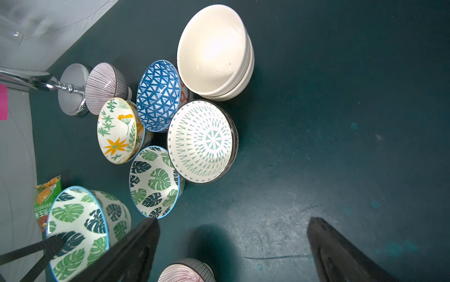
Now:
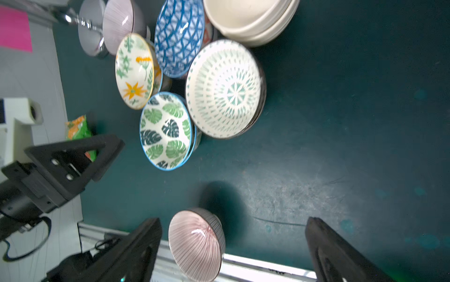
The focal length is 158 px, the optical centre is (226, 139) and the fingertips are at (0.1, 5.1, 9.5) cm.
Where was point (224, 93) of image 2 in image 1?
[203, 140]
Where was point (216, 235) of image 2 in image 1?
out of view
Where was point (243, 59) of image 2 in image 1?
[216, 112]
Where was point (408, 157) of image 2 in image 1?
[359, 176]
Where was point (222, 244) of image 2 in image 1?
out of view
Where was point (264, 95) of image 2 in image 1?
[236, 139]
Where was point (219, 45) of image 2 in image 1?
[194, 104]
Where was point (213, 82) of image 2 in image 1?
[192, 132]
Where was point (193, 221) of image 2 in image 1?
[183, 275]
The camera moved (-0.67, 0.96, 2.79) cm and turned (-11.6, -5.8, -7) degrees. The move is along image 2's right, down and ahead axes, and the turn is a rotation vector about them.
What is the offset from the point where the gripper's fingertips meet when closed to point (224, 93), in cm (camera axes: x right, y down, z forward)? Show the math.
Match in image 1: (203, 140)
Lens distortion: small, but non-square pixels can throw off triangulation
Estimated depth ≈ 25.6 cm
Right of the camera ≈ -0.4 cm
Down from the camera ≈ -6.9 cm
From the fingertips = (right, down, depth) - fingertips = (-0.4, -6.9, 25.6) - (0.1, 5.1, 9.5) = (-0.5, -12.0, 16.1) cm
Would the fingertips close on that exact spot? no
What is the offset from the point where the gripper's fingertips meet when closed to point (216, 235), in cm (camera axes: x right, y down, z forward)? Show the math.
Match in image 1: out of view, so can't triangulate
Estimated depth ≈ 24.0 cm
Right of the camera ≈ -1.6 cm
Down from the camera ≈ 13.6 cm
From the fingertips = (right, down, depth) - fingertips = (-1.6, 13.6, 24.0) - (0.1, 5.1, 9.5) = (-1.7, 8.5, 14.5) cm
Would the fingertips close on that exact spot? no
